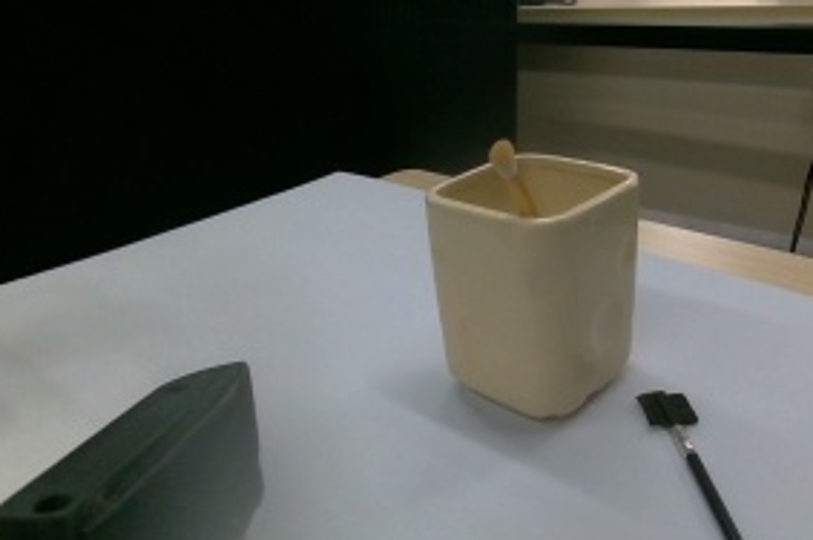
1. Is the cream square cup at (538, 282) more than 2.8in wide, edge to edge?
Yes.
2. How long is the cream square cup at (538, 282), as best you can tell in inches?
Around 5.4in.
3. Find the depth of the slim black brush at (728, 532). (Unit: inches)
Around 9.8in.
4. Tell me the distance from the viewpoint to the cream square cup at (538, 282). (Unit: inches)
Around 10.6in.
